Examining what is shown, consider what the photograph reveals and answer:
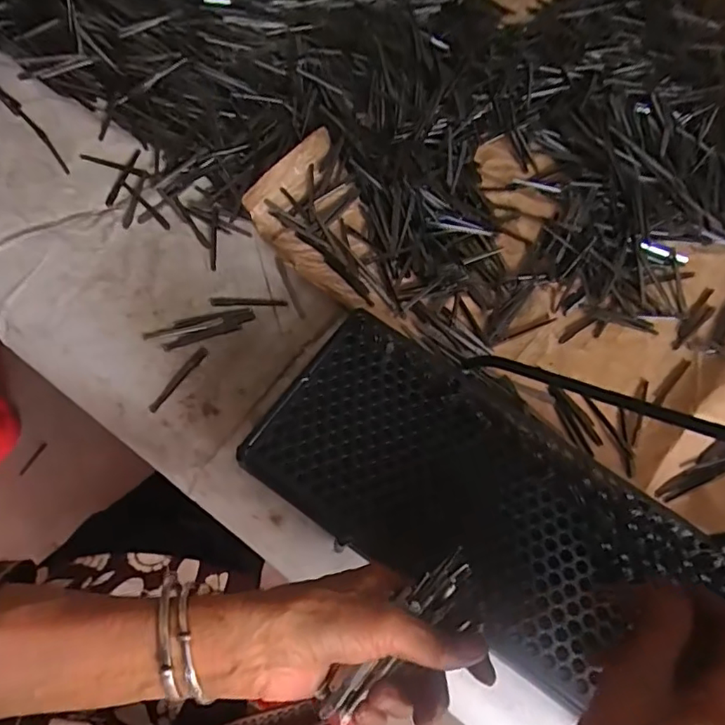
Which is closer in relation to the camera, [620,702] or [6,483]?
[620,702]

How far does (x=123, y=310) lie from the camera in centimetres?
49.6

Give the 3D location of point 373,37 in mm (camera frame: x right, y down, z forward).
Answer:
(12, -347, 597)

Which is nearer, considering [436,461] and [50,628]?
[50,628]

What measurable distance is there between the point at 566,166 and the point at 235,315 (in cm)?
36.9

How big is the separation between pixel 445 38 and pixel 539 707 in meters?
0.632

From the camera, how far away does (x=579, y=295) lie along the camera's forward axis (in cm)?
52.6

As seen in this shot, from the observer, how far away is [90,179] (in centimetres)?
54.6

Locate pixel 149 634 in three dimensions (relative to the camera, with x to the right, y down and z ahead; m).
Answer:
(-0.108, 0.138, 0.283)

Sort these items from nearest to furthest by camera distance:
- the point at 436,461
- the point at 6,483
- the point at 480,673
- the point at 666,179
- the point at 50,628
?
the point at 50,628 → the point at 480,673 → the point at 436,461 → the point at 666,179 → the point at 6,483

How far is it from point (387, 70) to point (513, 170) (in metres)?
0.168

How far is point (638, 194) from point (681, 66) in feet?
0.611

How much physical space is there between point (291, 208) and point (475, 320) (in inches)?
8.16

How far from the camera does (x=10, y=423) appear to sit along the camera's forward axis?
1.032 m

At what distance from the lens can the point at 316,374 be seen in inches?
16.13

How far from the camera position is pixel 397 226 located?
20.79 inches

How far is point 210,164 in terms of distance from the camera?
0.553 m

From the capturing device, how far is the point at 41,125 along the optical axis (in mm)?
573

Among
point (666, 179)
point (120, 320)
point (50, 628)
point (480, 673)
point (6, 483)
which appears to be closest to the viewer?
point (50, 628)

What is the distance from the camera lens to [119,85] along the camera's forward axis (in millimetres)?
594

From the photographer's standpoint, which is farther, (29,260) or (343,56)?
(343,56)

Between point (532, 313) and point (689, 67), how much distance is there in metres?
0.358

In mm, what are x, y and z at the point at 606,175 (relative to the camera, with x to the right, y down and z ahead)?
(247, -189, 564)
